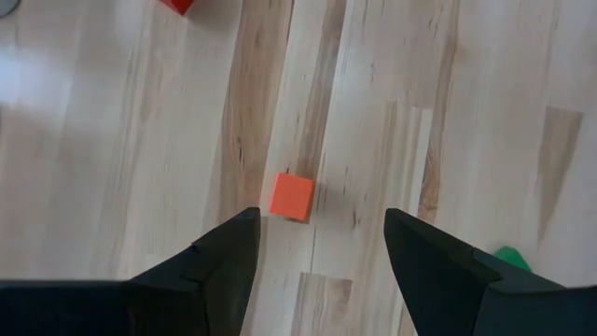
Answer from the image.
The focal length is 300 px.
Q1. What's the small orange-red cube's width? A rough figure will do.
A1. About 3 centimetres, judging by the image.

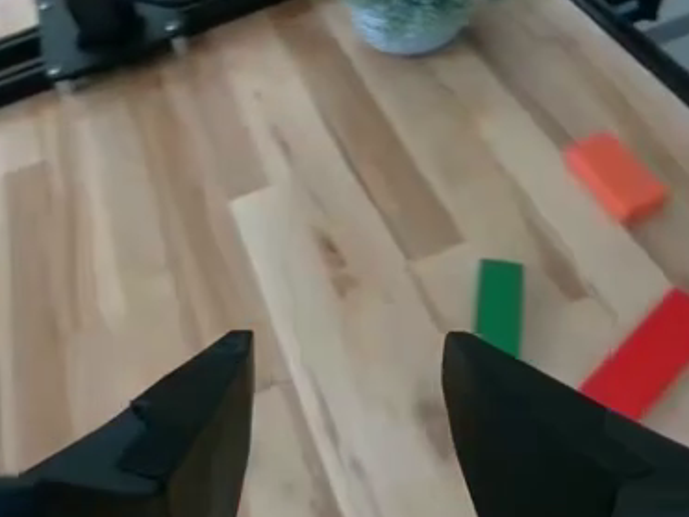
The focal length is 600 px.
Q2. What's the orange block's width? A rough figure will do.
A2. About 4 centimetres, judging by the image.

